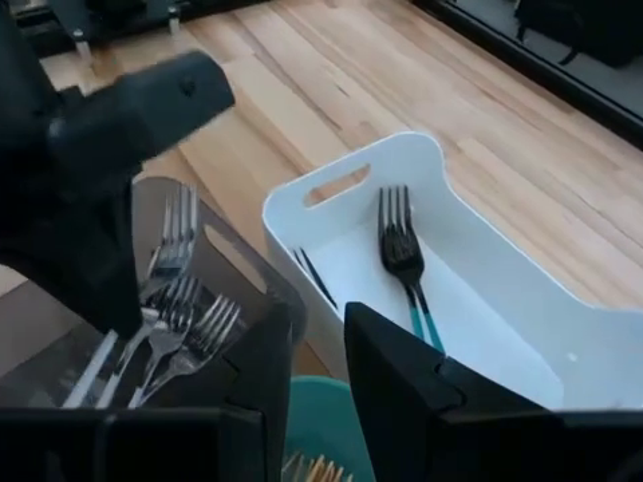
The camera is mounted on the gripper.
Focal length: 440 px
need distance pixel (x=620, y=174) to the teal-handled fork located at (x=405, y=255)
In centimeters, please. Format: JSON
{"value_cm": 25.9}
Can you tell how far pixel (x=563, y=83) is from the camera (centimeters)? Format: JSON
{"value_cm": 49.2}
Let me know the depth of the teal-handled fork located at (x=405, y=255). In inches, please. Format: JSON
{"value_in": 12.5}
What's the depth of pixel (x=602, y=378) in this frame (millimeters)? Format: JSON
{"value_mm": 249}
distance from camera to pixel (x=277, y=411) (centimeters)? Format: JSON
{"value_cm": 8.0}
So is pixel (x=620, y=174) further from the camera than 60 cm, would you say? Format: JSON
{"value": false}
